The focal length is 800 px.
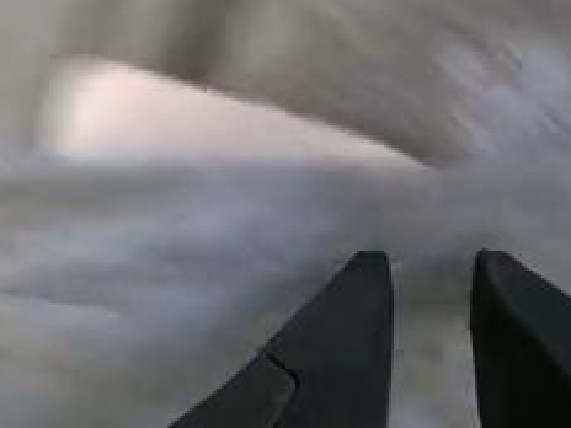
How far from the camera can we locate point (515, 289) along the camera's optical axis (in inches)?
3.50

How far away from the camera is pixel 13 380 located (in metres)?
0.137

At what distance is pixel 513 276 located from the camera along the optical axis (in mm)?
94

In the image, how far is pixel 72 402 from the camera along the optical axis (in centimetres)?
13.6

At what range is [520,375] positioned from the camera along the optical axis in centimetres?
7.9

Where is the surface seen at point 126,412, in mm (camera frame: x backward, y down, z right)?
(-136, 32, -26)

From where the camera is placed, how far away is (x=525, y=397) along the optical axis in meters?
0.078

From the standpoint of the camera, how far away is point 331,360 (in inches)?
2.87

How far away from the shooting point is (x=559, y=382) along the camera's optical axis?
6.9 centimetres

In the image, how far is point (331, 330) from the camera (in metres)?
0.080
